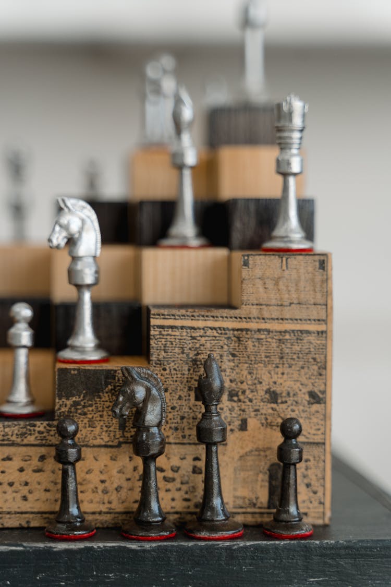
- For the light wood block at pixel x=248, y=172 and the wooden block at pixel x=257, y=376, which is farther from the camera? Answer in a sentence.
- Between the light wood block at pixel x=248, y=172 and the wooden block at pixel x=257, y=376, the one lying at greater depth is the light wood block.
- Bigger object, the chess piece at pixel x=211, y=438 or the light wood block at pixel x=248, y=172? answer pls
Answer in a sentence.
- In actual size, the bigger of the light wood block at pixel x=248, y=172 and the chess piece at pixel x=211, y=438 is the chess piece.
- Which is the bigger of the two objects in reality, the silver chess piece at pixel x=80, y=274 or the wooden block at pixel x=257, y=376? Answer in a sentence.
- Judging true size, the larger of the silver chess piece at pixel x=80, y=274 and the wooden block at pixel x=257, y=376 is the wooden block.
